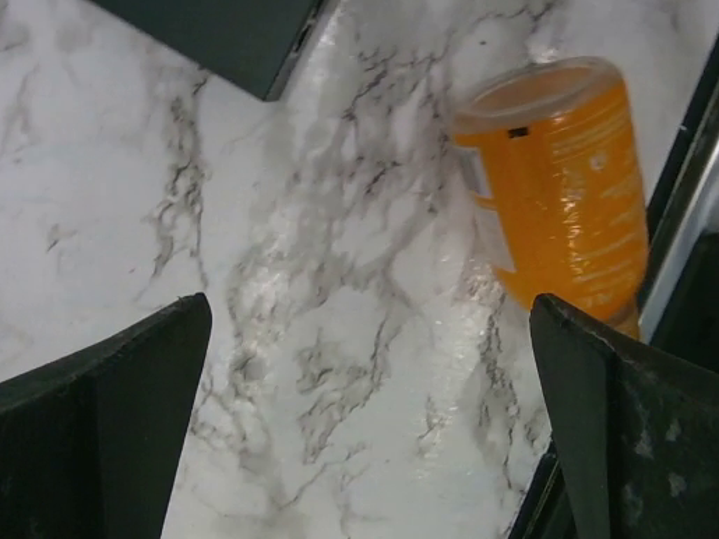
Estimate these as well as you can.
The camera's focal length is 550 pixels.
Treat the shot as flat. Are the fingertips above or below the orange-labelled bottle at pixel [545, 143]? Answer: below
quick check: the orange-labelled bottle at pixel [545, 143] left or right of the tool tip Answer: right
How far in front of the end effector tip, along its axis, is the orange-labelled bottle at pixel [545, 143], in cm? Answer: 5.1 centimetres
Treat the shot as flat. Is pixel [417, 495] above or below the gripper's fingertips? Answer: below
